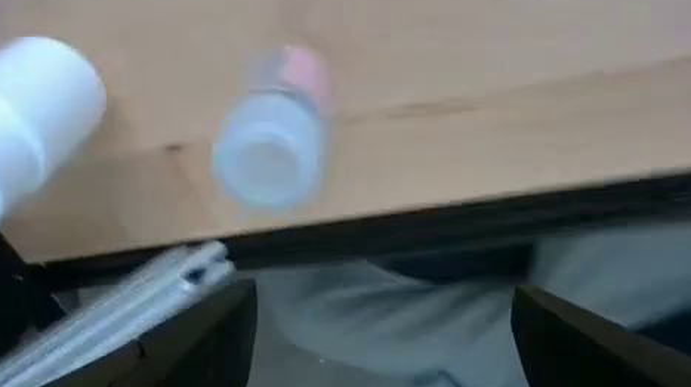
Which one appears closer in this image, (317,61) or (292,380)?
(317,61)

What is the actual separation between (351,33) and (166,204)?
126 mm

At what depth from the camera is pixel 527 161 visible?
0.771 feet

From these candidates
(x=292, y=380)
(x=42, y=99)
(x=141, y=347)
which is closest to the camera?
(x=141, y=347)

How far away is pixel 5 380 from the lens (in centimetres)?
18.7

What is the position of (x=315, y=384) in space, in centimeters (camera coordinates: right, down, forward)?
(-8.7, 56.7, 138.2)

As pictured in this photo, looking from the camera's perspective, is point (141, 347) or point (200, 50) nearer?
point (141, 347)

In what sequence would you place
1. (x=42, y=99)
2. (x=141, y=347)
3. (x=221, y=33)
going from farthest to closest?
(x=221, y=33) > (x=42, y=99) > (x=141, y=347)

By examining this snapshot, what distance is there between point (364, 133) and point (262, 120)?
0.09 meters

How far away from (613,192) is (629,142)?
3.4cm

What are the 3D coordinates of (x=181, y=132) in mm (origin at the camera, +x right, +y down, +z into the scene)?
(-76, -28, 224)

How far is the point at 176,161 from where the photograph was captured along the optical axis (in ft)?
0.76

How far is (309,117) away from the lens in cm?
14.9

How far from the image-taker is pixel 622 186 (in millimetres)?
213

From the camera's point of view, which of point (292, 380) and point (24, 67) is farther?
point (292, 380)

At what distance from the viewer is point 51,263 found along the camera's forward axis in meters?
0.26

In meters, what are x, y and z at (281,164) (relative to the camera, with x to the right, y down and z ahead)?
(-0.018, -0.008, 0.140)

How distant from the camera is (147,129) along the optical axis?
222 mm

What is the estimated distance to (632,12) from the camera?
0.19m

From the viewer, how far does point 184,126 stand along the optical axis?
0.729 ft

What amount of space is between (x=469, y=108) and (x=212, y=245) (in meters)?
0.14

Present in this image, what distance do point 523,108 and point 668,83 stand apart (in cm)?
6.3

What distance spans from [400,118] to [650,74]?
0.11 metres
